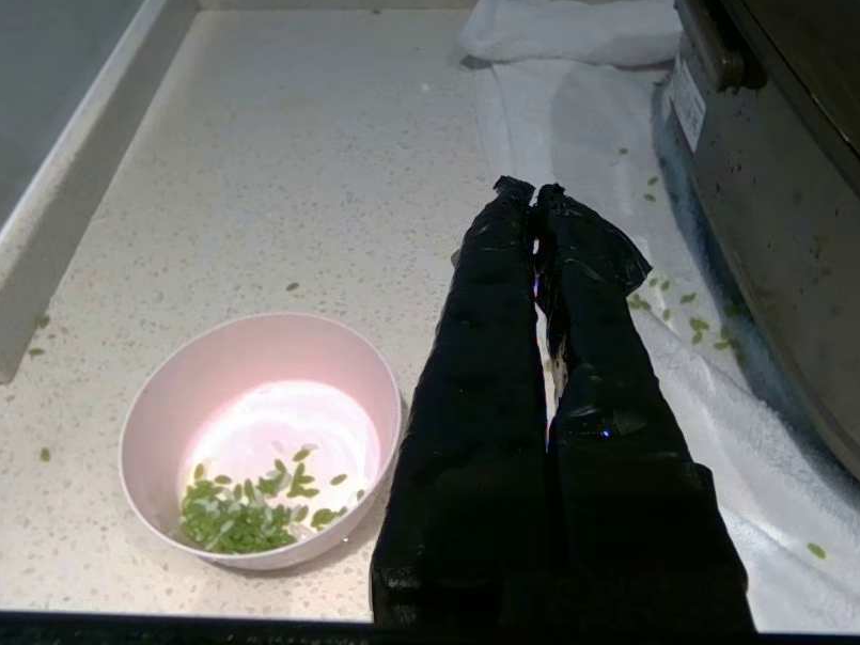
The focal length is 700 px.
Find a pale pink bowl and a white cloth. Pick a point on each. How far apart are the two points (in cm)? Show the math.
Pale pink bowl: pixel (276, 384), depth ≈ 35.2 cm
White cloth: pixel (571, 112), depth ≈ 51.6 cm
Offset across the image ≈ 24.8 cm
Depth offset = 51.6 − 35.2 = 16.4 cm
Total distance = √(offset across the image² + depth offset²) = √(24.8² + 16.4²) = 29.7 cm
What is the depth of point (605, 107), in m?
0.52
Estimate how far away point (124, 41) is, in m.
0.52
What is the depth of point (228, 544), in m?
0.30
